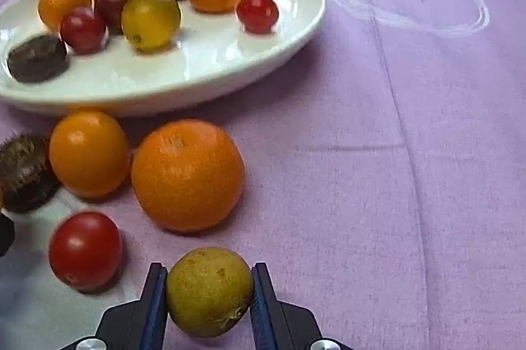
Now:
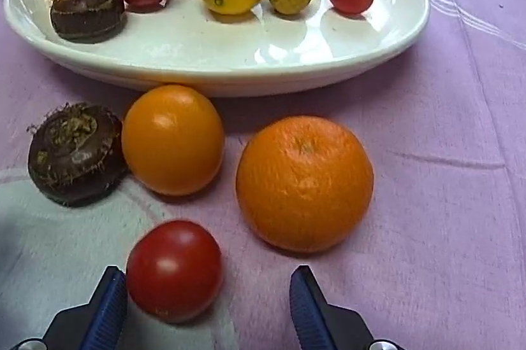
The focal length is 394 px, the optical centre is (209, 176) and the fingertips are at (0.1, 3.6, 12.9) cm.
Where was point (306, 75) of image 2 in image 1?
[201, 88]
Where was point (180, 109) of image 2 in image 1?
[88, 127]
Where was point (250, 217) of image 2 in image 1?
[143, 206]
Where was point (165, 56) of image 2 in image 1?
[96, 88]
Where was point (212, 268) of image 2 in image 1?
[112, 246]
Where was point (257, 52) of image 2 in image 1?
[171, 76]
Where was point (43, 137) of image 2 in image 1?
out of view
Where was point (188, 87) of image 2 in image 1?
[98, 109]
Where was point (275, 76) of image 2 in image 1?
[175, 92]
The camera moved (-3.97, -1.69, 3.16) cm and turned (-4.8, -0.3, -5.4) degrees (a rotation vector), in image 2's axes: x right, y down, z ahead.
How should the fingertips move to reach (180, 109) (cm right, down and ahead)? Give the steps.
Same point in image 1: (88, 127)
Lens distortion: small
Corrected for the turn = (88, 127) rotated by (4.8, 0.3, 5.4) degrees = (95, 82)
Shift in x = 95 − 180 = -85 px
Pixels from centre = 95 − 209 = -114 px
Depth = (focal length × move right − pixels from centre × move ahead) ÷ shift = (394 × (-3.97) − (-114) × 3.16) ÷ (-85) = (-1564.18 − (-360.24)) ÷ (-85) = -1203.94 ÷ (-85) = 14.2 cm
Right of the camera = (x − centre x) × depth ÷ focal length = (180 − 209) × 14.2 ÷ 394 = -1.0 cm
Down from the camera = (y − centre y) × depth ÷ focal length = (109 − 176) × 14.2 ÷ 394 = -2.4 cm
Offset = (right, down, depth) − fingertips = (-1.0, -2.4, 14.2) − (0.1, 3.6, 12.9) = (-1.1, -6.0, 1.3) cm
Between the fingers? no
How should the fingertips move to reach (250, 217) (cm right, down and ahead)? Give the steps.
Same point in image 1: (143, 206)
Lens distortion: small
Corrected for the turn = (143, 206) rotated by (4.8, 0.3, 5.4) degrees = (144, 167)
Shift in x = 144 − 250 = -106 px
Pixels from centre = 144 − 209 = -65 px
Depth = (focal length × move right − pixels from centre × move ahead) ÷ shift = (394 × (-3.97) − (-65) × 3.16) ÷ (-106) = (-1564.18 − (-205.4)) ÷ (-106) = -1358.78 ÷ (-106) = 12.8 cm
Right of the camera = (x − centre x) × depth ÷ focal length = (250 − 209) × 12.8 ÷ 394 = 1.3 cm
Down from the camera = (y − centre y) × depth ÷ focal length = (217 − 176) × 12.8 ÷ 394 = 1.3 cm
Offset = (right, down, depth) − fingertips = (1.3, 1.3, 12.8) − (0.1, 3.6, 12.9) = (1.2, -2.3, -0.1) cm
Between the fingers? no
